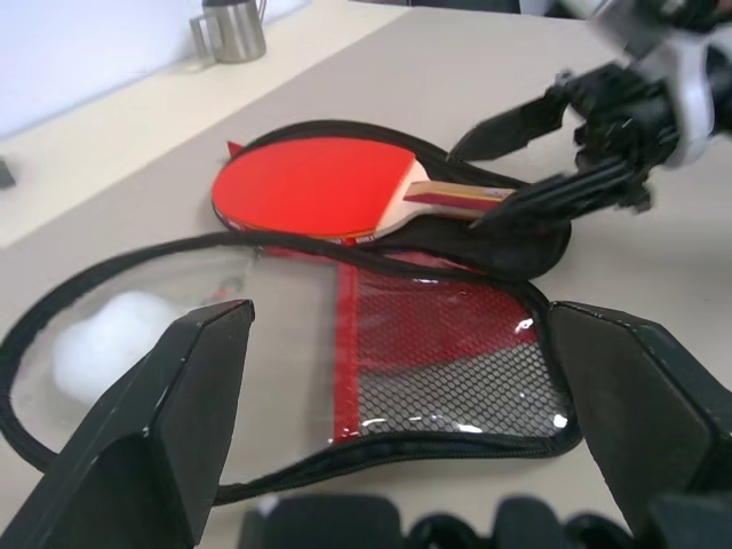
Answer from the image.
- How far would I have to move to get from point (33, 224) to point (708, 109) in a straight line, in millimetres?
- 498 mm.
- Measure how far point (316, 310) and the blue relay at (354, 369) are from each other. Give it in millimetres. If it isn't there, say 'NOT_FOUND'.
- NOT_FOUND
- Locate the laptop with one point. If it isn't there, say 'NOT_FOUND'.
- NOT_FOUND
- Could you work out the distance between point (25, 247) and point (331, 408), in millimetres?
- 313 mm.
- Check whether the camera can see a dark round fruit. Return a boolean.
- False
